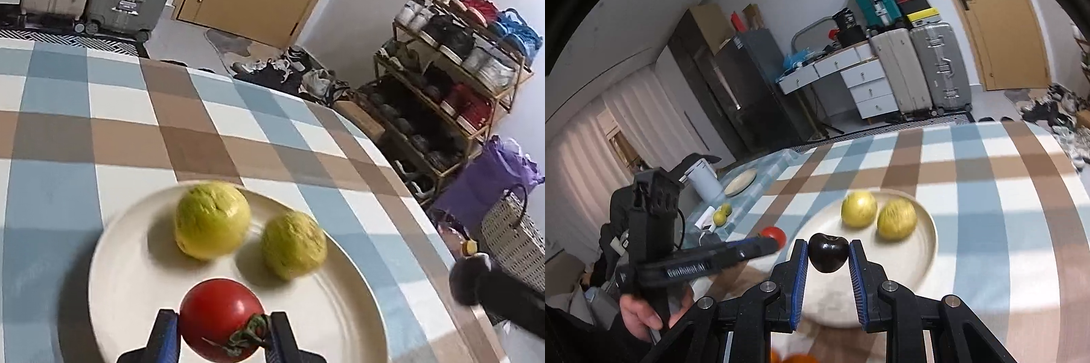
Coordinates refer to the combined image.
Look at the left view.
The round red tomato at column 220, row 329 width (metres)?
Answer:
0.031
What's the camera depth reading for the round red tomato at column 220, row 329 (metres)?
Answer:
0.116
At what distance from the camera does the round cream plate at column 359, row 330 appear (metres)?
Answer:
0.242
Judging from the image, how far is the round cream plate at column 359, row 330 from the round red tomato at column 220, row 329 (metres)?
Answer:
0.164
